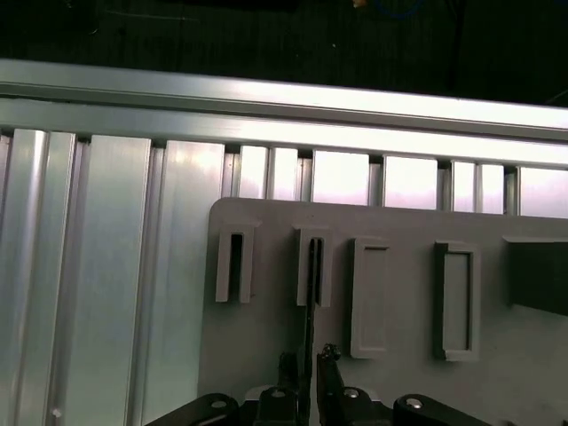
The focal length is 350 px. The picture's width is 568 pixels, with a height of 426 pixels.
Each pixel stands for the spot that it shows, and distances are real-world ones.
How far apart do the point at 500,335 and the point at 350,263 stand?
9.1 cm

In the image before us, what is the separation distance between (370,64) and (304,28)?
0.221 meters

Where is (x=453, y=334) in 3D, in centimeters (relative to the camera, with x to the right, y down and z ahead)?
(8.6, 5.8, 17.5)

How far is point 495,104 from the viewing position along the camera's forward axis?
201 millimetres

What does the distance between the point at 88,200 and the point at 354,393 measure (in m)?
0.158

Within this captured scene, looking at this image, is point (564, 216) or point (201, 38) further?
point (201, 38)

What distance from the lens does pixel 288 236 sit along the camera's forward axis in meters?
0.183

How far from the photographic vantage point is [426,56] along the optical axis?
1061 millimetres

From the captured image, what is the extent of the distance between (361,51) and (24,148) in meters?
1.045

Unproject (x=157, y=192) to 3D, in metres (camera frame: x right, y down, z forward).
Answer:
(-0.067, -0.014, 0.187)

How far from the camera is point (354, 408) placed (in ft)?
0.353

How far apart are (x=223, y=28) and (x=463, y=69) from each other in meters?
0.737

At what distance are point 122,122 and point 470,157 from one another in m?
0.194

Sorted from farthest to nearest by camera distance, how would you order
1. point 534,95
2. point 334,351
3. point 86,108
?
point 534,95 → point 86,108 → point 334,351

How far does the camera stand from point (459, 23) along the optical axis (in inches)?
40.30

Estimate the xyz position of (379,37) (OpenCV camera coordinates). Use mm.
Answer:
(292, -544, 1054)

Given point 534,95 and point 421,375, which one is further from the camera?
point 534,95

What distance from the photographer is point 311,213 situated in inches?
7.26

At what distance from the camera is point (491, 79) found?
42.43 inches

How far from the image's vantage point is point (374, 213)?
7.34 inches

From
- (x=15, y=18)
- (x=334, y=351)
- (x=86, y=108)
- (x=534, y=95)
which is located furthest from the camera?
(x=534, y=95)

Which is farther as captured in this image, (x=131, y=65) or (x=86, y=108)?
(x=131, y=65)

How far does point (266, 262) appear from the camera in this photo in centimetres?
18.1
